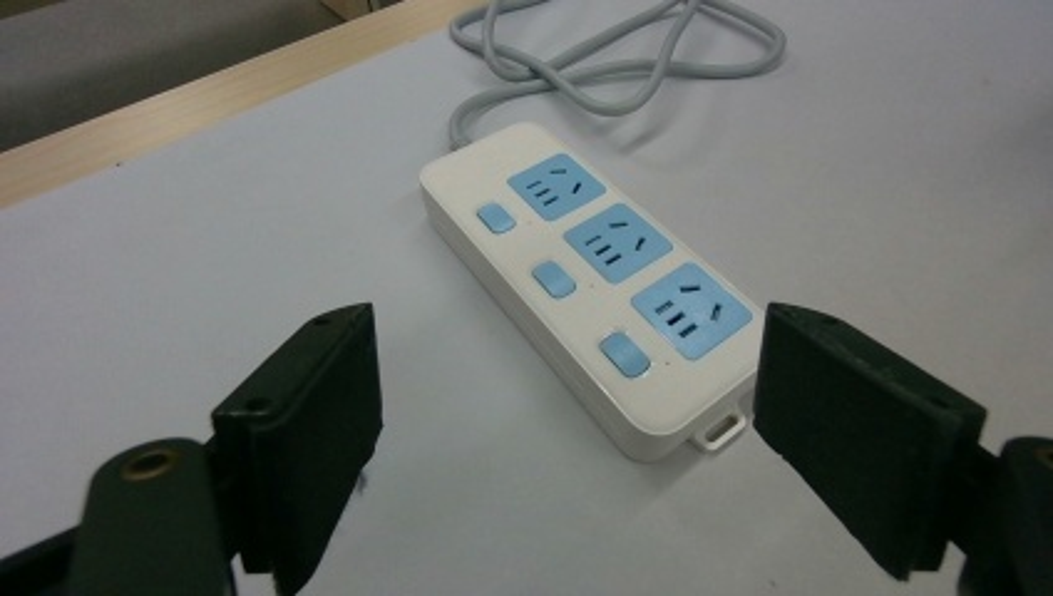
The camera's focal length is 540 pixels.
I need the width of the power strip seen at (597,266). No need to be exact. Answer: 0.07 m, roughly.
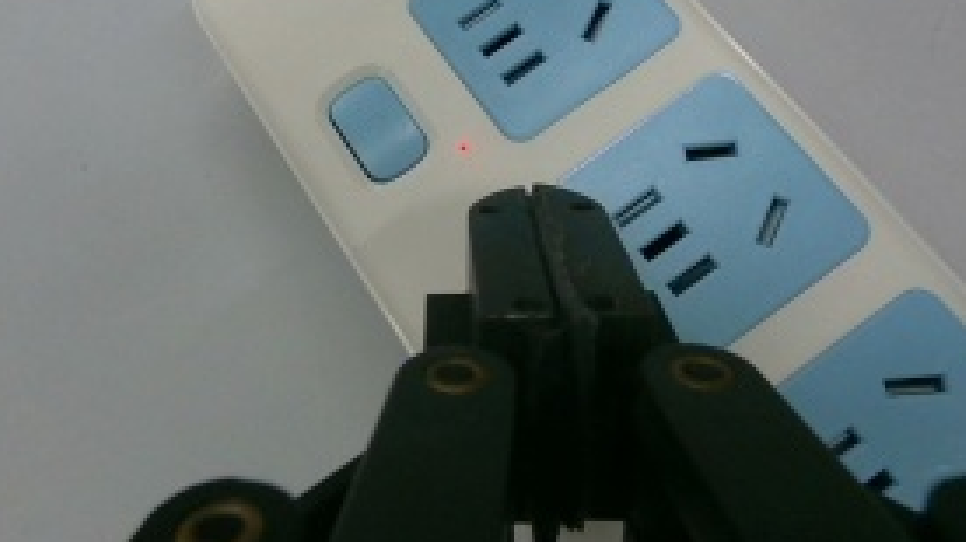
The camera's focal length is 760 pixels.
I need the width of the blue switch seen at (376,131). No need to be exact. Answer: 0.01 m, roughly.
